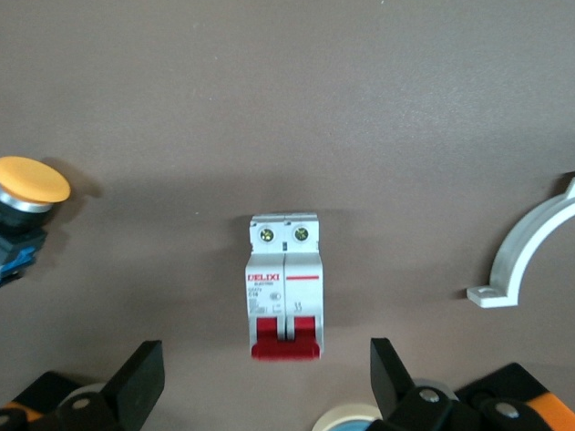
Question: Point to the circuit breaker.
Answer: [284, 287]

